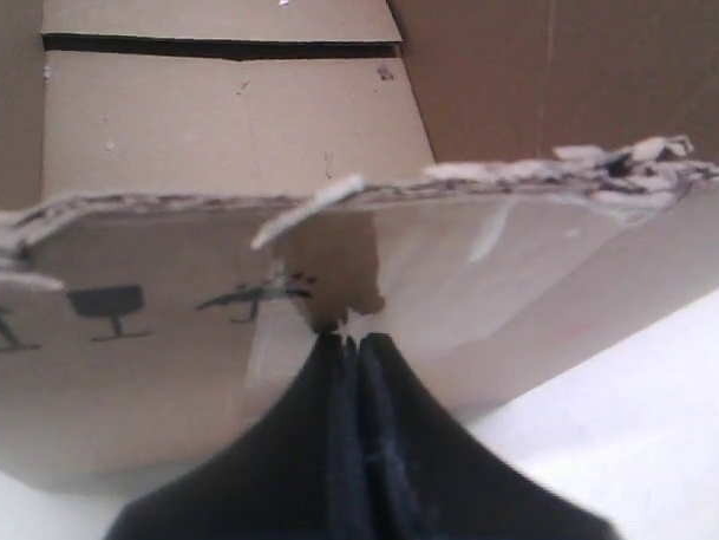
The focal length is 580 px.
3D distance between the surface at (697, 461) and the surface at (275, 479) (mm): 265
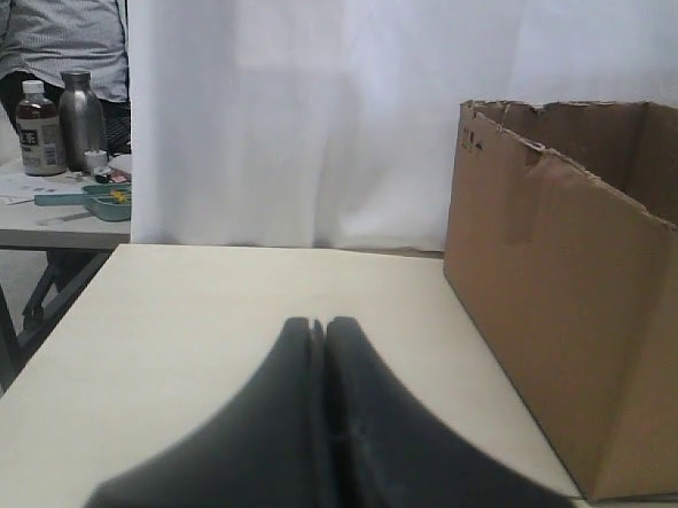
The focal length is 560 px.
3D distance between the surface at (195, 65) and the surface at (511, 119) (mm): 342
